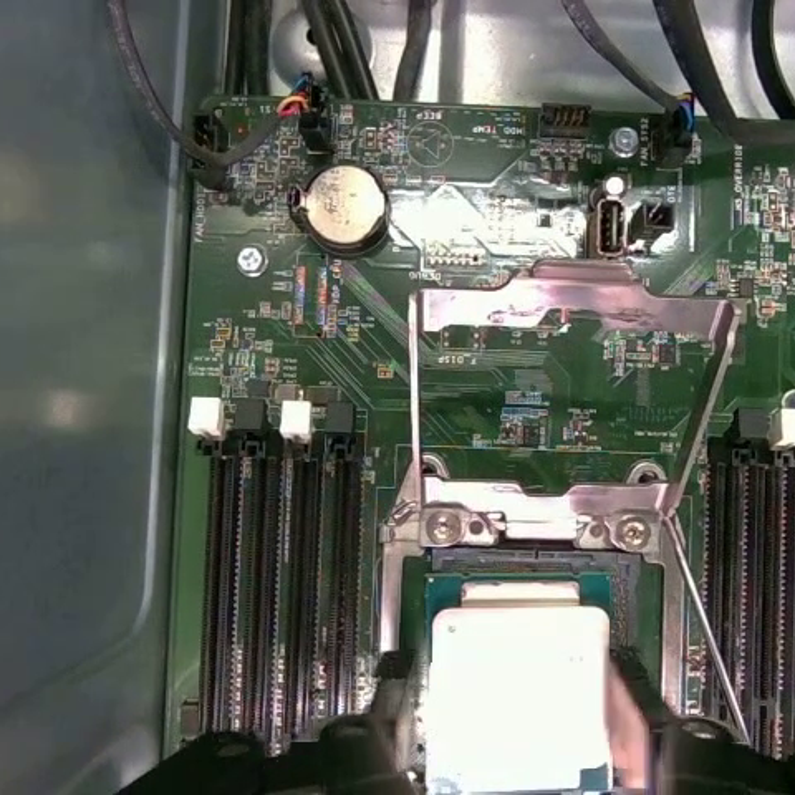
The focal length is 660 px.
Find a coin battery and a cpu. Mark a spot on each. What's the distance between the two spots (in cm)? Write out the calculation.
Coin battery: pixel (342, 206), depth ≈ 16.3 cm
Cpu: pixel (519, 698), depth ≈ 15.4 cm
Difference in the image plane ≈ 12.6 cm
Depth difference = 16.3 - 15.4 = 0.9 cm
Straight-line distance = sqrt(difference in the image plane^2 + depth difference^2) = sqrt(12.6^2 + 0.9^2) = 12.6 cm
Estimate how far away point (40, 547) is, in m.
0.12
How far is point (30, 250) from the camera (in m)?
0.11
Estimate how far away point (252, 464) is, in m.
0.16
